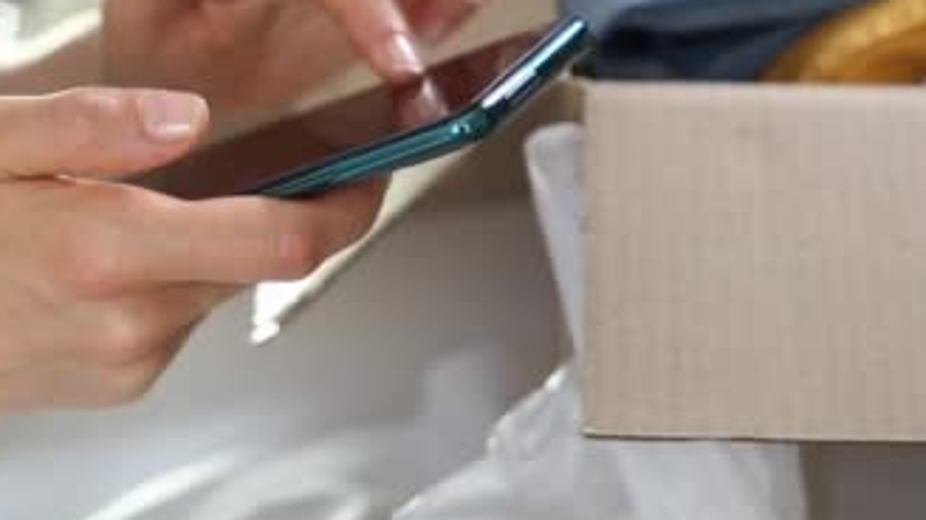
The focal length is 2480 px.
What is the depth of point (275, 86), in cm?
92.1
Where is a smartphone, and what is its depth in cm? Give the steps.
Position in the image: (385, 122)
Endpoints: (165, 190), (588, 43)
Size in pixels = sqrt((588 - 165)^2 + (190 - 43)^2) = 448 px
True size ≈ 13.8 cm
Distance from the camera = focal length * true size / size in pixels = 2480 * 13.8 / 448 = 76.4 cm
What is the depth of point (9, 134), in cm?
68.6
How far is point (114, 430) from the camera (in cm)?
89.5
